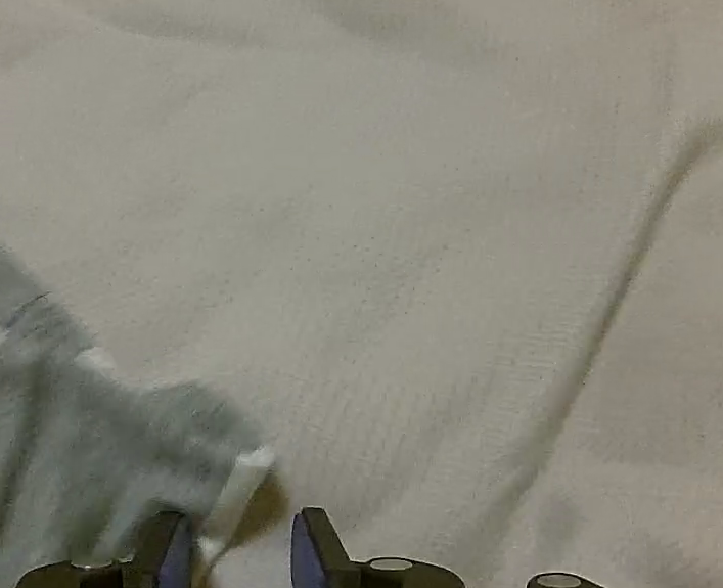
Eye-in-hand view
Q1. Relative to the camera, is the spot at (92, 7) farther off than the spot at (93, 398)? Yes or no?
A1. yes

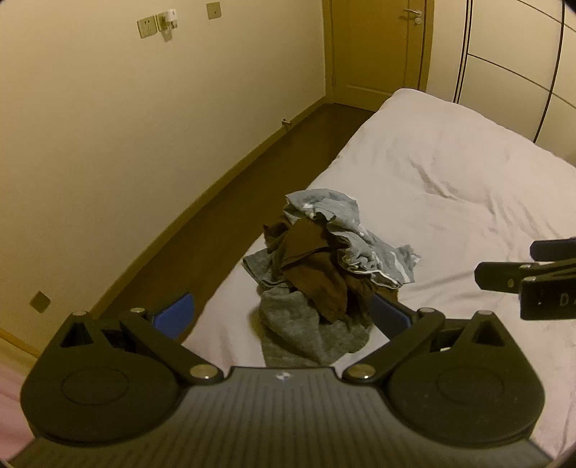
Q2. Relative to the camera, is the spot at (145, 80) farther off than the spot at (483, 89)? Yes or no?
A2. no

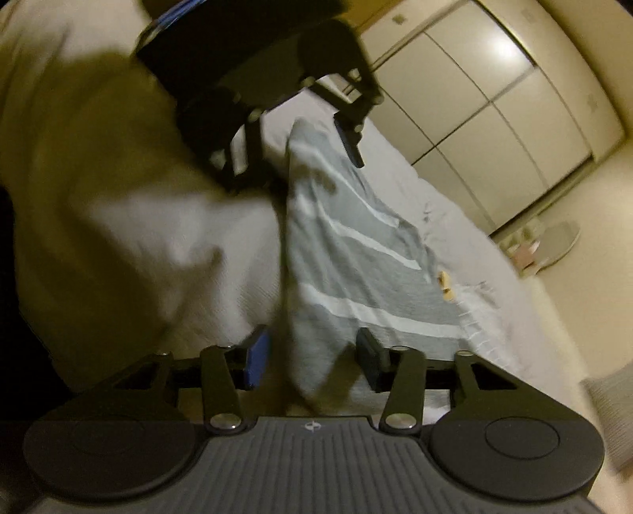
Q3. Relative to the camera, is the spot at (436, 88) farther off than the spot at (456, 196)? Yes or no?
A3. no

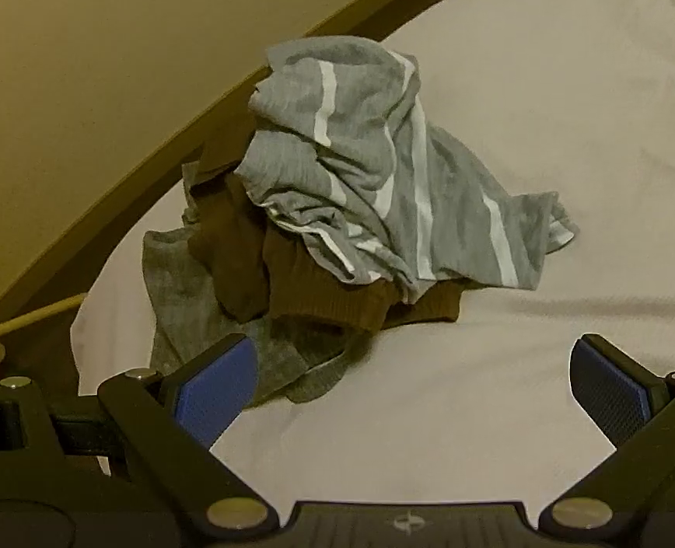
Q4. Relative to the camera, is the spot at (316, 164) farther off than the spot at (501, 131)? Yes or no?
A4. no

